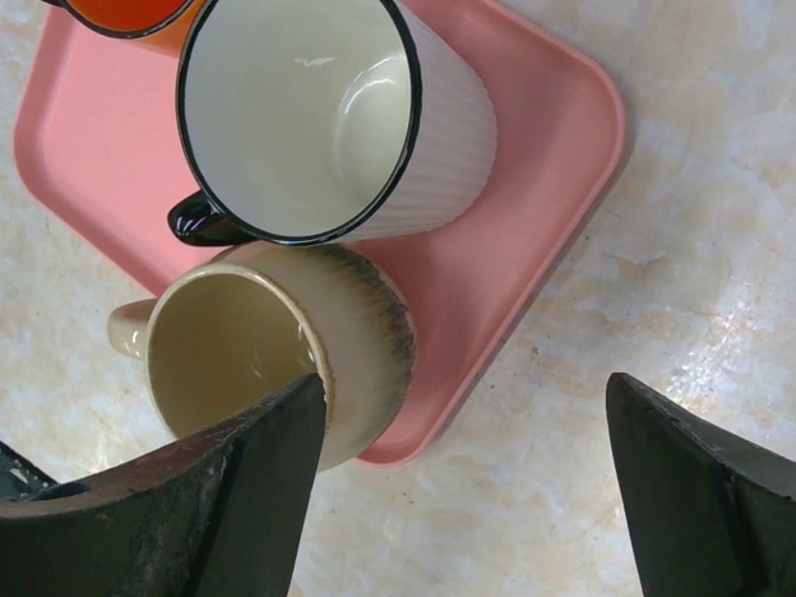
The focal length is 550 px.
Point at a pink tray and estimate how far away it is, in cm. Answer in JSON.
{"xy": [98, 153], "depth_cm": 31.9}
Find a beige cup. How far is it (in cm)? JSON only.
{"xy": [237, 345], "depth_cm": 24.1}
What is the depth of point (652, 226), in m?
0.239
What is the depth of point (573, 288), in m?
0.253
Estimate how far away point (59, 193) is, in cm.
33.2
